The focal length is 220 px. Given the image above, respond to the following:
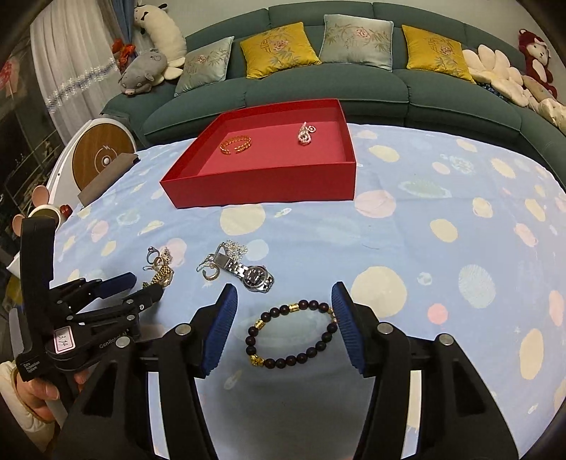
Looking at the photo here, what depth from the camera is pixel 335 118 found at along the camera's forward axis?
0.38m

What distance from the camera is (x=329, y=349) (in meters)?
0.14

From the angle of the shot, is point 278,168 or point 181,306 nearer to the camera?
point 181,306

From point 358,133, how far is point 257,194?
0.722 feet

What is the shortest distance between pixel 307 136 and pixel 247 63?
1097 mm

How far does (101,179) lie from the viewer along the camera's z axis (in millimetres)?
441

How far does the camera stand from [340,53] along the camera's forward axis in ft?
2.87

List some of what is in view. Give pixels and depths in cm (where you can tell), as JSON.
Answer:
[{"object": "green sofa", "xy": [318, 88], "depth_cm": 74.3}, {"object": "dark beaded bracelet", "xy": [293, 334]}]

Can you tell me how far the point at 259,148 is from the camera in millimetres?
353

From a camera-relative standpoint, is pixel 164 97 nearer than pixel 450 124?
No

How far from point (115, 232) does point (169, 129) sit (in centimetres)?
94.9

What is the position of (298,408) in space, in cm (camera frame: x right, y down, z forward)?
(1.0, 12.4, 11.3)

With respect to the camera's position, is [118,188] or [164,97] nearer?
[118,188]

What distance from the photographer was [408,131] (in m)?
0.32

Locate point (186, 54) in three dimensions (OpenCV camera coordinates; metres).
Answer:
(-0.774, -1.404, 1.189)

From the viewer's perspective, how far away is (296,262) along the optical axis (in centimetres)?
19.6

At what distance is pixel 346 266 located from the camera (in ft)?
0.60

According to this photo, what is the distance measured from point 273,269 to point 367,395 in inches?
5.27
